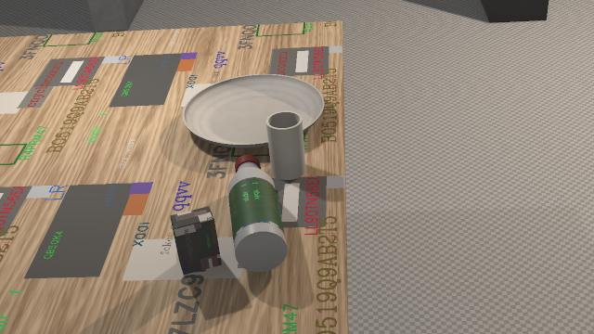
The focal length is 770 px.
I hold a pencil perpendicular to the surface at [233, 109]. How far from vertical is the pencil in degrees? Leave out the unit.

0

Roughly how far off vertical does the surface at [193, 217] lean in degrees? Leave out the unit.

90

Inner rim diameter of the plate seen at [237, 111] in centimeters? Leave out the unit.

18.7

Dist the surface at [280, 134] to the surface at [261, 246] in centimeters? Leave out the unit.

16.8

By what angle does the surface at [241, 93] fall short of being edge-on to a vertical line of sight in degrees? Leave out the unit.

68

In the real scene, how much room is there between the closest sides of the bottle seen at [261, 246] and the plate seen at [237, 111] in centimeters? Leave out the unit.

5.3

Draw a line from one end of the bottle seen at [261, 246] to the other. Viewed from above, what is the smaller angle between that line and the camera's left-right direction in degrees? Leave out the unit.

82

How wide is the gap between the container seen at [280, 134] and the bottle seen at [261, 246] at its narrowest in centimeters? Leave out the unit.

1.8

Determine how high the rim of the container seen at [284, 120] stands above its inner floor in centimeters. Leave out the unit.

6.6

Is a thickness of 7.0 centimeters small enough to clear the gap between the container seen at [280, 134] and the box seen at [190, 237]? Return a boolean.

true

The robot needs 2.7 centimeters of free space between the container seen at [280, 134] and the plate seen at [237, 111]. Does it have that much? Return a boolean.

false

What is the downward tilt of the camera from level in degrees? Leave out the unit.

34

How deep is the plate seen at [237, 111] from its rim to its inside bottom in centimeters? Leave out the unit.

2.0

